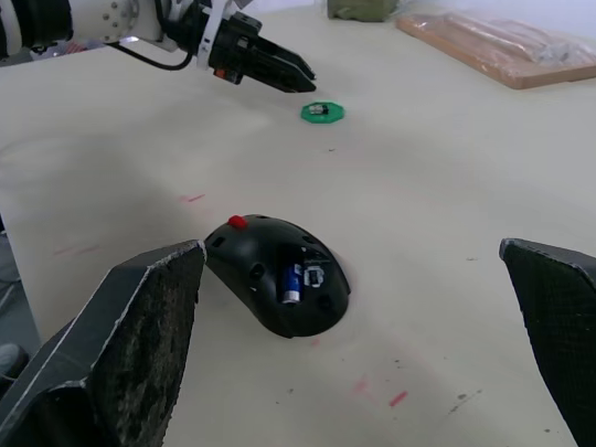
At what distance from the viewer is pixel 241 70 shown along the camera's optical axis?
0.42 meters

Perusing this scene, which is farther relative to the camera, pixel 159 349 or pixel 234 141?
pixel 234 141

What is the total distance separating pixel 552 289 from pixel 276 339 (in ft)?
0.58

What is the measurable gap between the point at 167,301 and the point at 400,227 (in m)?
0.25

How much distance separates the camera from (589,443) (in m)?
0.07

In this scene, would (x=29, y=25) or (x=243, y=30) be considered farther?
(x=243, y=30)

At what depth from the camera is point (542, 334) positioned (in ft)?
0.28

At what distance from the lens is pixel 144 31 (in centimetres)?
40.6

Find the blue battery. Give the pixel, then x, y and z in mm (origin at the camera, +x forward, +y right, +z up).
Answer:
[290, 285], at (243, -4, -35)

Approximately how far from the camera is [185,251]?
91 mm

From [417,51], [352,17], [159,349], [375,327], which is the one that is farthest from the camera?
[352,17]

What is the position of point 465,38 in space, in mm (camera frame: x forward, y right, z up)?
(620, 243, 270)

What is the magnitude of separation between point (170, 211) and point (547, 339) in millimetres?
298

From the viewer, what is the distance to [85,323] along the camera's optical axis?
0.06m

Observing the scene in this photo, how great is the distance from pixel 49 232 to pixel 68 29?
0.17 m

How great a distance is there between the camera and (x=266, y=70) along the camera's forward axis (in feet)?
1.39

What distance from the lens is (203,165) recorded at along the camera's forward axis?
1.287 ft

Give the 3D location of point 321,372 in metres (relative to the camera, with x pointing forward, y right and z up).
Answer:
(0.221, 0.012, -0.076)
